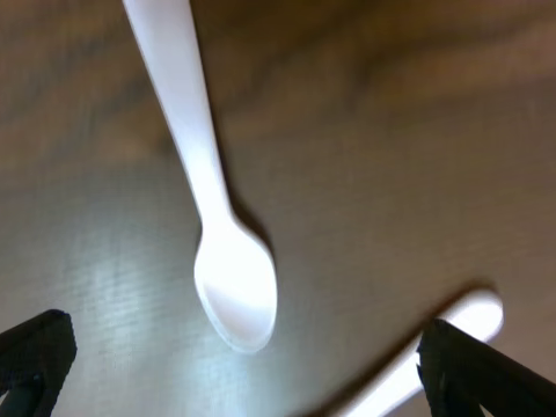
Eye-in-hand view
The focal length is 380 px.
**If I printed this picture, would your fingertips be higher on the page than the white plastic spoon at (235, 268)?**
No.

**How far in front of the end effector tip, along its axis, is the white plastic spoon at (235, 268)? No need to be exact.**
Something like 6 centimeters.

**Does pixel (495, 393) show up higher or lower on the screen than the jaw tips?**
Pixel (495, 393) is lower in the 2D image.

